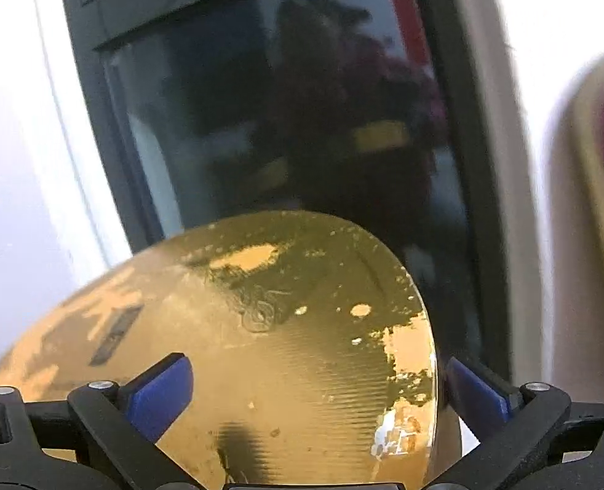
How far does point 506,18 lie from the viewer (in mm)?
318

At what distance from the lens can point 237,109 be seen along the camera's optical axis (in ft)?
1.730

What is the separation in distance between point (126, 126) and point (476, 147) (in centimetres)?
43.4

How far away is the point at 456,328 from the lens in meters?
0.545

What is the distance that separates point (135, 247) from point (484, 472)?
62.1 centimetres

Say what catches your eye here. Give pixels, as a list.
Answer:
- gold lid (283, 362)

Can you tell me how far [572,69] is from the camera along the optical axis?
31.0cm

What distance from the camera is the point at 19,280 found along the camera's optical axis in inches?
21.79

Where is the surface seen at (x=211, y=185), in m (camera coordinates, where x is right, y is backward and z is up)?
(-0.114, -0.572, 0.076)

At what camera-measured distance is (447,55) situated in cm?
42.5

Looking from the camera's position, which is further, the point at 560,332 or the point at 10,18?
the point at 10,18

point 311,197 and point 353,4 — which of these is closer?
point 353,4

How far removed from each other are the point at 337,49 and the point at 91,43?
0.328 metres

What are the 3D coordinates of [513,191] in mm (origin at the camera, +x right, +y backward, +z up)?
(203, -409, 53)

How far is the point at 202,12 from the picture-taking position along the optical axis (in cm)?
49.2

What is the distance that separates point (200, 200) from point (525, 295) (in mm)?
405

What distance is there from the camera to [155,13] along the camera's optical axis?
49.9 centimetres
